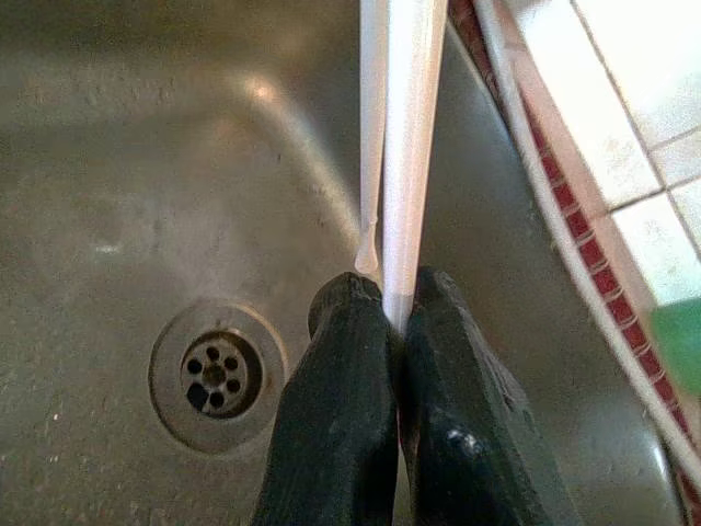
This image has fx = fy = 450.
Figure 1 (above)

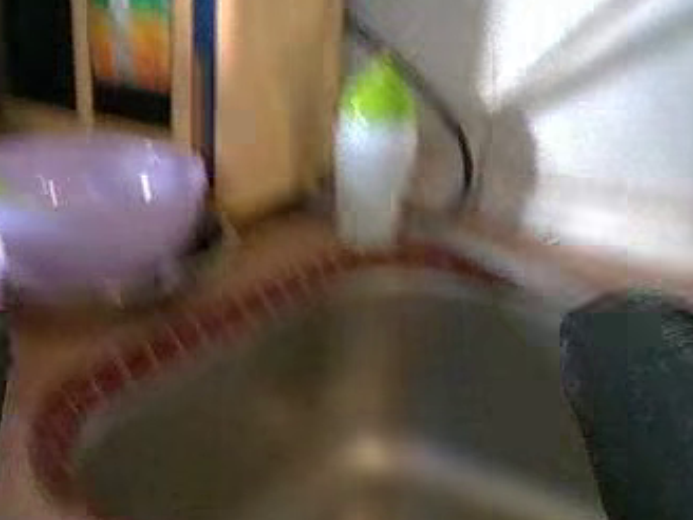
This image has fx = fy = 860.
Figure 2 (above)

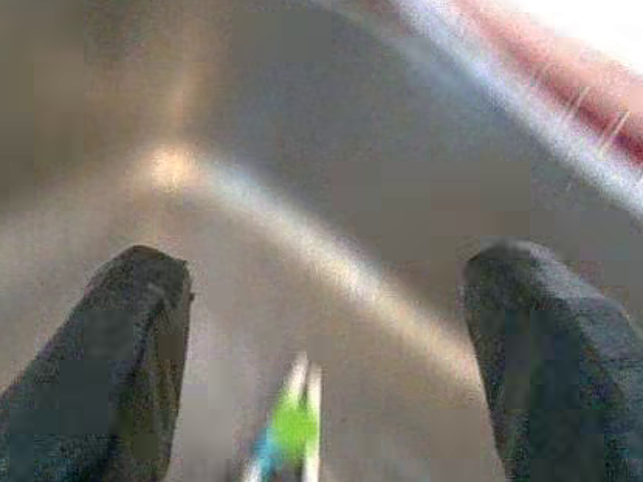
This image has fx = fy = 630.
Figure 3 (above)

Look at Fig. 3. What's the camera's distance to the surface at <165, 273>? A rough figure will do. approximately 86 millimeters
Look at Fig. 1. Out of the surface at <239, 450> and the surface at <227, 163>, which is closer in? the surface at <239, 450>
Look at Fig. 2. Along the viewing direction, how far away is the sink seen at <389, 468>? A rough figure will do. approximately 569 millimeters
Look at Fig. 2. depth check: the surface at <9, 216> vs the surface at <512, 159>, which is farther the surface at <512, 159>
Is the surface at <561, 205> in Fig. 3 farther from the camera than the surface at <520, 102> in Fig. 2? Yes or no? no
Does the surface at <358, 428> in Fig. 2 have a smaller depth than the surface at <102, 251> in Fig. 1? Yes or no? no
